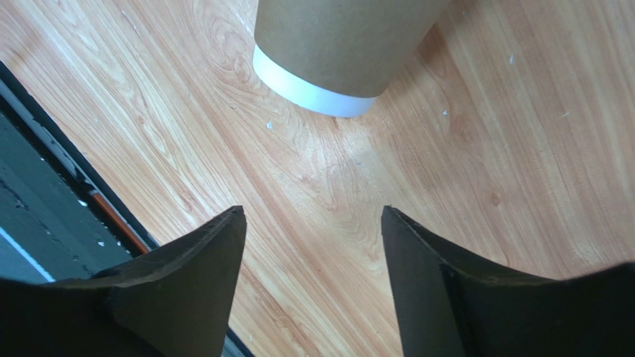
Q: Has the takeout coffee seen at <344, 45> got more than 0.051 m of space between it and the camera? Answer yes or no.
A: Yes
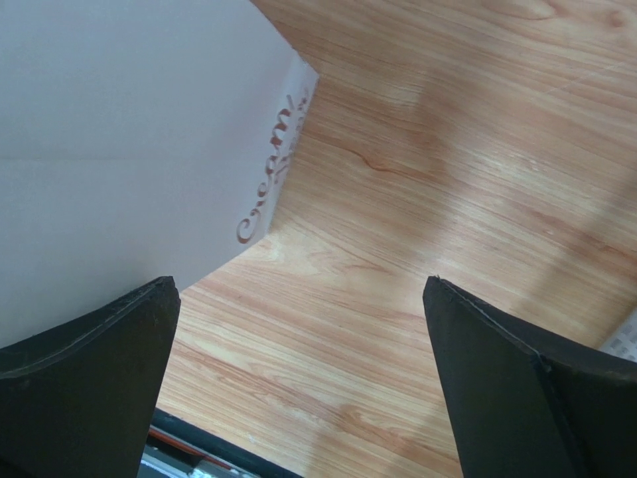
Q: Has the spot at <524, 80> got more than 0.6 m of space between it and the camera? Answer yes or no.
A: No
